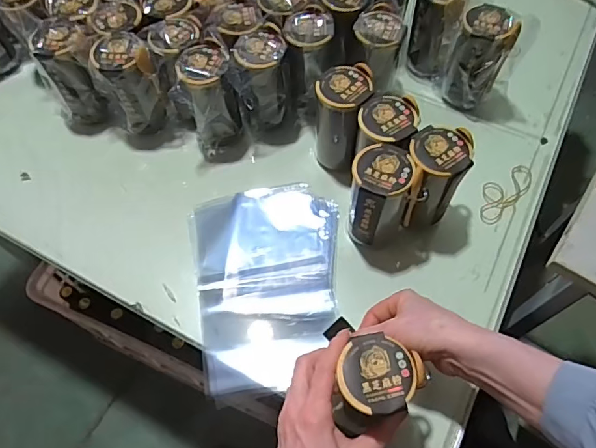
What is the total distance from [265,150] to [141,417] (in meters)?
0.733

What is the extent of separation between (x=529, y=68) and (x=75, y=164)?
0.703 m

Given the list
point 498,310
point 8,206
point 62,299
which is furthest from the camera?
point 62,299

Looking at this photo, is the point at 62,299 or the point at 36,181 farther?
the point at 62,299

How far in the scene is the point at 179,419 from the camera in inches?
40.87

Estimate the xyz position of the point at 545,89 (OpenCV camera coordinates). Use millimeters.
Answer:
(380, -206, 714)

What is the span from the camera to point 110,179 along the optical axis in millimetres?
664

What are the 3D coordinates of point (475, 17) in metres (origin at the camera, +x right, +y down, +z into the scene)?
(0.231, -0.268, 0.605)

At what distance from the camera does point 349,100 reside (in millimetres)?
544

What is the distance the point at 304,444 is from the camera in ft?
1.317

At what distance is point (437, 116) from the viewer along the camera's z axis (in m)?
0.715

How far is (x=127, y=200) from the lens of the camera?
25.52 inches

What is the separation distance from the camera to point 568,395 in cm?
36.7

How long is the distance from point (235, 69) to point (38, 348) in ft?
2.991

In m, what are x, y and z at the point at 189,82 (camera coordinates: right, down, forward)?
(-0.132, -0.172, 0.566)

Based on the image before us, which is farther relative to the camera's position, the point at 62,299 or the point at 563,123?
the point at 62,299

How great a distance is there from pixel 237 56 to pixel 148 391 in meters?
0.816

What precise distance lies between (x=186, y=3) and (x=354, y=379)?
0.527 metres

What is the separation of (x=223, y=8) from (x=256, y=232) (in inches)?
11.77

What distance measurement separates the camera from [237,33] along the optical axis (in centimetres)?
60.0

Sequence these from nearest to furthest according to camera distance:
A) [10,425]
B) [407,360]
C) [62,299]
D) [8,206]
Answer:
[407,360] < [8,206] < [62,299] < [10,425]

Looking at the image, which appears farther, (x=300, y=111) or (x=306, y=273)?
(x=300, y=111)

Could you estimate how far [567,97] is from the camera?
0.706 meters
